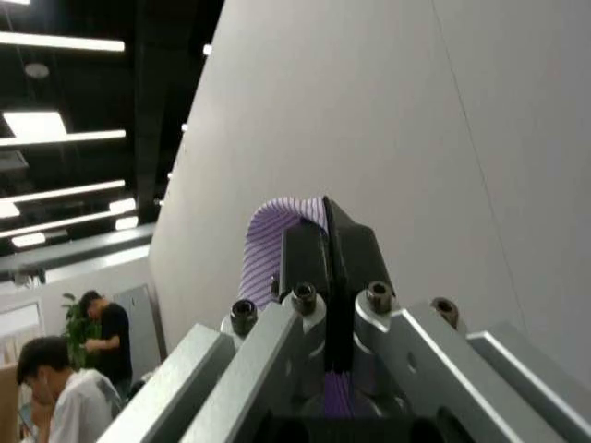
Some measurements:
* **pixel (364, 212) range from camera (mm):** 749
